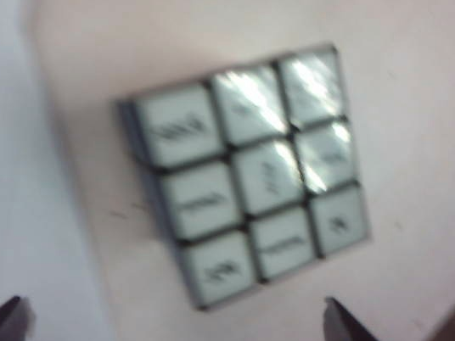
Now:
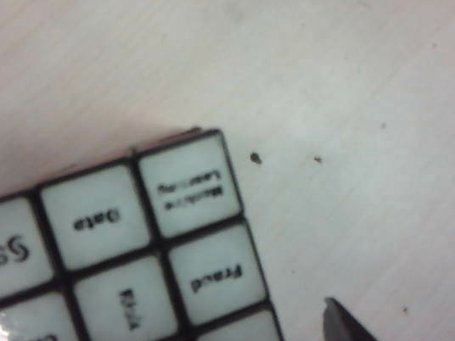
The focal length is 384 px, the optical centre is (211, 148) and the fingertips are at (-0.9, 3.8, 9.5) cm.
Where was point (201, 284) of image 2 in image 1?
[317, 164]
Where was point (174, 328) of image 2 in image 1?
[297, 195]
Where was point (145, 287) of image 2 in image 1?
[281, 163]
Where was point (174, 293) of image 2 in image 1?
[299, 169]
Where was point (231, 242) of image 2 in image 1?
[338, 135]
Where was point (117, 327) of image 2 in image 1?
[261, 191]
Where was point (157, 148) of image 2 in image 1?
[294, 55]
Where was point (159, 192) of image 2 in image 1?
[294, 91]
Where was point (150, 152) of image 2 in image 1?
[289, 58]
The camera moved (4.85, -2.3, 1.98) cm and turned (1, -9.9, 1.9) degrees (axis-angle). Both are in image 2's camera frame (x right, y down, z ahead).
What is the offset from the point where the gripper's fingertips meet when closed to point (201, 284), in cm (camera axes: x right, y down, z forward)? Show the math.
In image 1: (317, 164)
Lens distortion: small
Without the rotation = (317, 164) rotated by (-1, 9.9, -1.9) degrees = (394, 167)
Shift in x = 394 - 201 = 193 px
Pixels from centre = 394 - 211 = 183 px
Depth = (focal length * move right - pixels from centre * move ahead) / shift = (384 * 4.85 - 183 * 1.98) / 193 = (1862.4 - 362.34) / 193 = 1500.06 / 193 = 7.8 cm
Right of the camera = (x - centre x) * depth / focal length = (201 - 211) * 7.8 / 384 = -0.2 cm
Down from the camera = (y - centre y) * depth / focal length = (284 - 148) * 7.8 / 384 = 2.8 cm
Offset = (right, down, depth) - fingertips = (-0.2, 2.8, 7.8) - (-0.9, 3.8, 9.5) = (0.7, -1.0, -1.7) cm
Would closing now pinch that exact spot? maybe
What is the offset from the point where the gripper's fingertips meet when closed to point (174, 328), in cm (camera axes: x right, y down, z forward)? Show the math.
In image 1: (297, 195)
Lens distortion: small
Without the rotation = (297, 195) rotated by (-1, 9.9, -1.9) degrees = (372, 201)
Shift in x = 372 - 174 = 198 px
Pixels from centre = 372 - 211 = 161 px
Depth = (focal length * move right - pixels from centre * move ahead) / shift = (384 * 4.85 - 161 * 1.98) / 198 = (1862.4 - 318.78) / 198 = 1543.62 / 198 = 7.8 cm
Right of the camera = (x - centre x) * depth / focal length = (174 - 211) * 7.8 / 384 = -0.8 cm
Down from the camera = (y - centre y) * depth / focal length = (328 - 148) * 7.8 / 384 = 3.7 cm
Offset = (right, down, depth) - fingertips = (-0.8, 3.7, 7.8) - (-0.9, 3.8, 9.5) = (0.1, -0.1, -1.7) cm
Would closing now pinch that exact spot? yes
